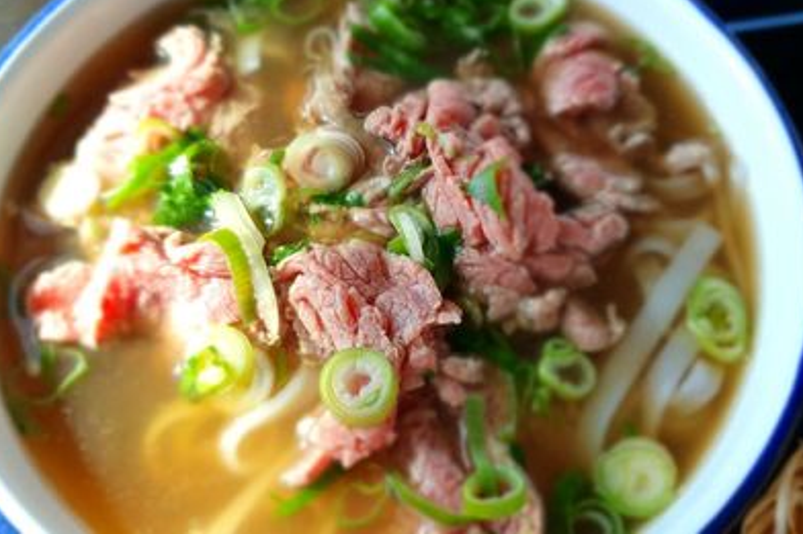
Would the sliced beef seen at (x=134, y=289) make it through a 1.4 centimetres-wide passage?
No
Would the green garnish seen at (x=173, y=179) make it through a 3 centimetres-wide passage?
Yes
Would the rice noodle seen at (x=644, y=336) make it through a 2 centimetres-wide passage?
Yes
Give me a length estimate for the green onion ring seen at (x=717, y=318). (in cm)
2.2 centimetres, roughly.
